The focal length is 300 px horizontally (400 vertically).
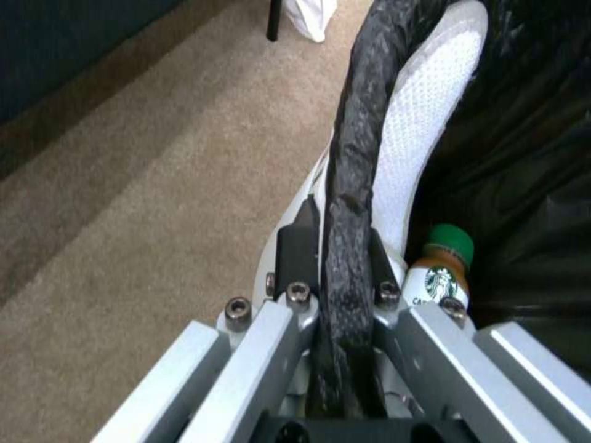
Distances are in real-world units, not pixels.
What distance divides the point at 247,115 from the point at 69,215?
31.1 cm

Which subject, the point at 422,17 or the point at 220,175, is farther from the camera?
the point at 220,175

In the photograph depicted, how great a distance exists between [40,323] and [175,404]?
1.387ft

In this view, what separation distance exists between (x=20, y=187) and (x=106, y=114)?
14.5 cm

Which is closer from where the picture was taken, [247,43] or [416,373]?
[416,373]

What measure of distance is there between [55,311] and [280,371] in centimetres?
42.6

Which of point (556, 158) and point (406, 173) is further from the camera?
point (556, 158)

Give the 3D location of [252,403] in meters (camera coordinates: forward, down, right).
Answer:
(0.065, 0.030, -0.009)

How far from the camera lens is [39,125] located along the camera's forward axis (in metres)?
0.466

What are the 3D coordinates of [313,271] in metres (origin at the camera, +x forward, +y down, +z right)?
(0.104, 0.013, 0.007)

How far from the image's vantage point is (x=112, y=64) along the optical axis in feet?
1.774

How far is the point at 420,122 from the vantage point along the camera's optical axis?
0.153 metres

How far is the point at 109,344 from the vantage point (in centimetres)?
37.8

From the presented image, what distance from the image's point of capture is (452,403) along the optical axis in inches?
2.76

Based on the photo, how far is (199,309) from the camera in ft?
1.378

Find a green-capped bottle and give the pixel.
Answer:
(439,270)

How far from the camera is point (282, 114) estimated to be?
0.596 m

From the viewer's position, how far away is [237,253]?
0.464 meters
